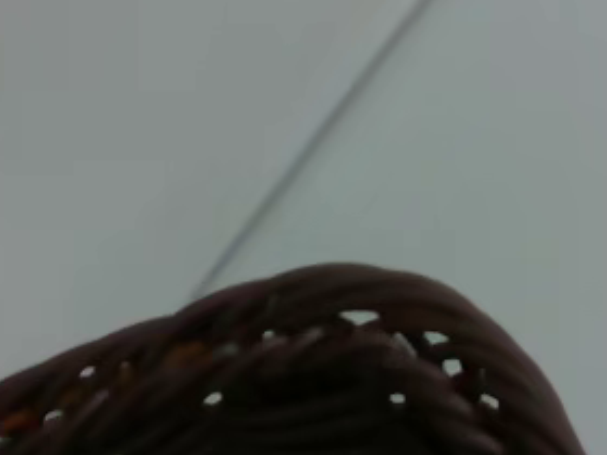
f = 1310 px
is the spot at column 575, row 31 behind the spot at column 27, row 196 depth-wise
A. No B. Yes
Answer: A. No
For this image, determine the depth of the spot at column 475, row 31.
A. 88.3 centimetres B. 48.1 centimetres
Answer: B. 48.1 centimetres
Let me know the depth of the spot at column 11, row 148.
A. 30.8 centimetres B. 58.6 centimetres
Answer: B. 58.6 centimetres
How far does the camera sit from the spot at column 159, row 115?
A. 26.6 centimetres B. 55.0 centimetres
Answer: B. 55.0 centimetres
